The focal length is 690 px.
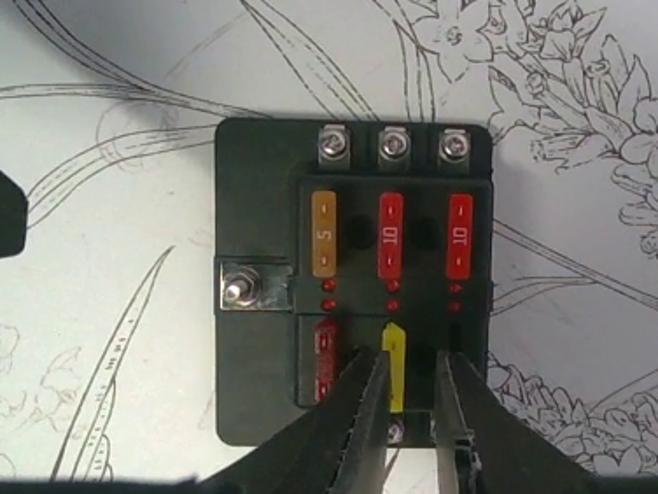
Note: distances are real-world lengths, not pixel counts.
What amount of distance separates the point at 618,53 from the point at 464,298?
7.7 centimetres

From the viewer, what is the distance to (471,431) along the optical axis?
94mm

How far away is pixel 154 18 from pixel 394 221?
81mm

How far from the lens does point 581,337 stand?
0.180 meters

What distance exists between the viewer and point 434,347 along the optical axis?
0.169m

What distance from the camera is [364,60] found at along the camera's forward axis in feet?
0.593

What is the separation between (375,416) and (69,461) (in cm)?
12.1

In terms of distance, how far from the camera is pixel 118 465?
193mm

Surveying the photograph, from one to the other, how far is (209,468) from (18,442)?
0.052m

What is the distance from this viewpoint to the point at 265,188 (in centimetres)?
18.0

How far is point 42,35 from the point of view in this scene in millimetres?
188

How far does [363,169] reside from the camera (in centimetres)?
17.5

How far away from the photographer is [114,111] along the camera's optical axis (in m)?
0.187

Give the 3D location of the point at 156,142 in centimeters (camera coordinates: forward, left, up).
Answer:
(18.7, 4.4, 2.7)

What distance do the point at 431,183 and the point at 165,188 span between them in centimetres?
7.0

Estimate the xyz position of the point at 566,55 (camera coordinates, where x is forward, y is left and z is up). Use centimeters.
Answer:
(17.6, -6.2, 5.0)

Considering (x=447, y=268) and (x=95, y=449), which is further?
(x=95, y=449)

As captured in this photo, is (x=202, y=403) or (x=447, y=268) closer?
(x=447, y=268)

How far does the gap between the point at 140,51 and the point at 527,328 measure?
124 mm

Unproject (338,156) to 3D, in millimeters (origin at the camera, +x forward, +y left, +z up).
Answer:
(175, -3, 22)
